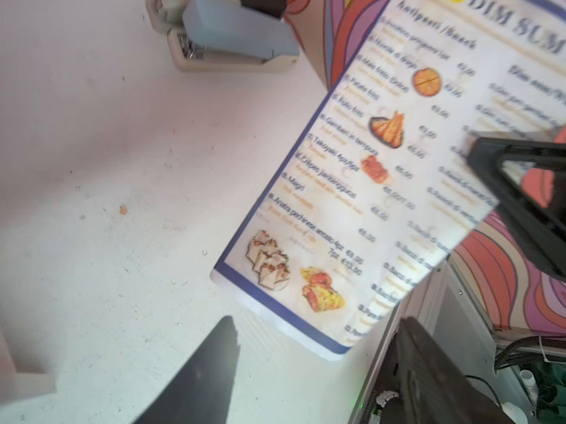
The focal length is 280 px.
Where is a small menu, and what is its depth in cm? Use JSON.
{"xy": [479, 57], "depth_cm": 15.0}
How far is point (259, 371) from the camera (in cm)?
27.1
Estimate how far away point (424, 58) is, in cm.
15.4
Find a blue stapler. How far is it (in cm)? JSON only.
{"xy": [227, 37], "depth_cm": 27.8}
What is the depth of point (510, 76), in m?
0.148
